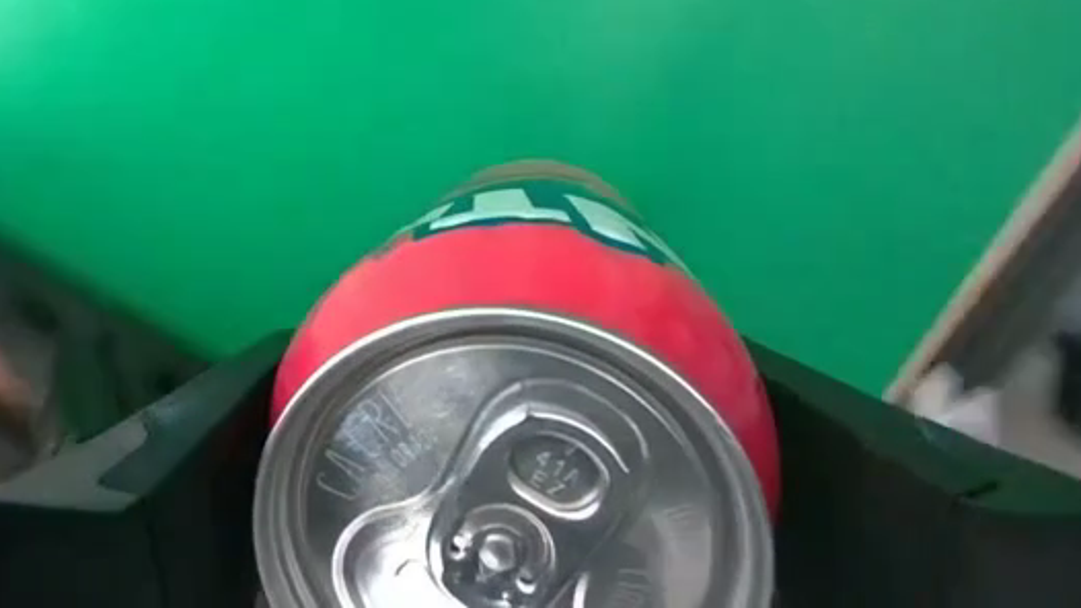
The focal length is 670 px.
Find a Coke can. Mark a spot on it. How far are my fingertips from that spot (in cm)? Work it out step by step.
Where the fingertips would meet: pixel (505, 360), depth ~ 11.0 cm
Coke can: pixel (516, 461), depth ~ 6.9 cm
Ahead = object depth - fingertip depth = 6.9 - 11.0 = -4.1 cm
Right of the fingertips ~ -0.3 cm
Down from the fingertips ~ 0.3 cm
Distance = sqrt(ahead**2 + right**2 + down**2) = sqrt((-4.1)**2 + (-0.3)**2 + 0.3**2) = 4.1 cm
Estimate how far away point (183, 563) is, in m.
0.07
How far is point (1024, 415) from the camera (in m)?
0.20
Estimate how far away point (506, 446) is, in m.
0.07
